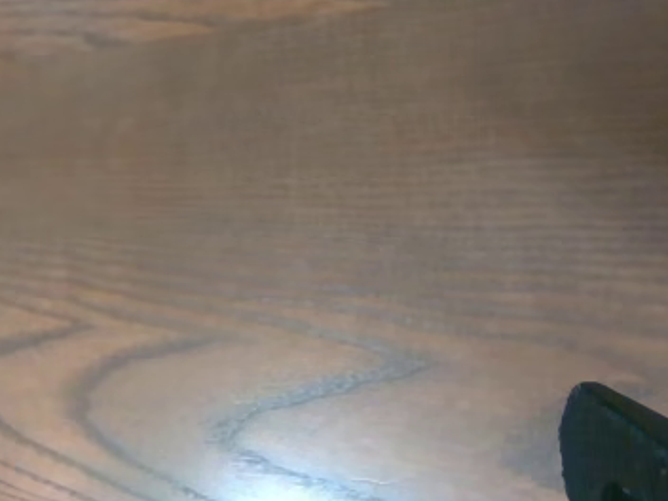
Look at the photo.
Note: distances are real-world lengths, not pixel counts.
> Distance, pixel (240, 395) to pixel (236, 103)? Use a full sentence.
A string stretched from pixel (240, 395) to pixel (236, 103) would measure 0.159 metres.
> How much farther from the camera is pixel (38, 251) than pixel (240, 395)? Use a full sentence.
How much farther pixel (38, 251) is than pixel (240, 395) from the camera: 0.060 metres.
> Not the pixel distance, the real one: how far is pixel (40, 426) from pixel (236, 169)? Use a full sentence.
The real-world distance between pixel (40, 426) and pixel (236, 169) is approximately 0.188 metres.
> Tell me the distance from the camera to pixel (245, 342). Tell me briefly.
The depth of pixel (245, 342) is 0.312 metres.
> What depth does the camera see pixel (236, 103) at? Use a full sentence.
From where the picture was taken, pixel (236, 103) is about 0.340 metres away.
